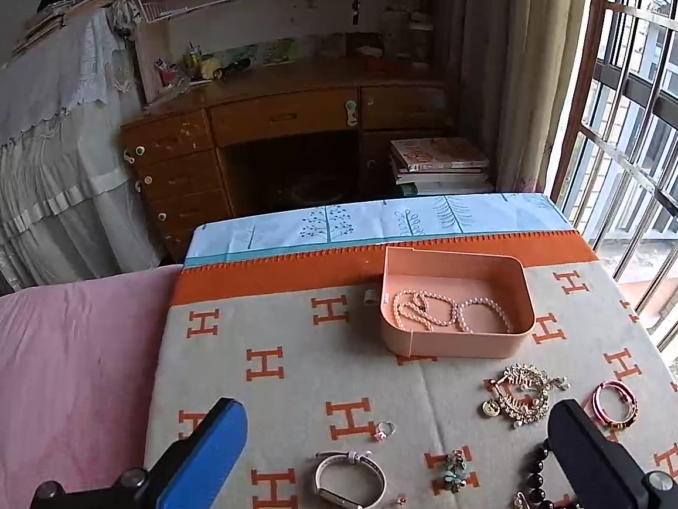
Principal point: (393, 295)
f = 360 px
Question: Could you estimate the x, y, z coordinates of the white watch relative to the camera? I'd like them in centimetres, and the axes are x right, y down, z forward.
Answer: [-4.1, 17.0, 30.7]

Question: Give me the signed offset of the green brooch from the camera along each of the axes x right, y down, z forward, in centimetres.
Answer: [5.8, 15.9, 31.1]

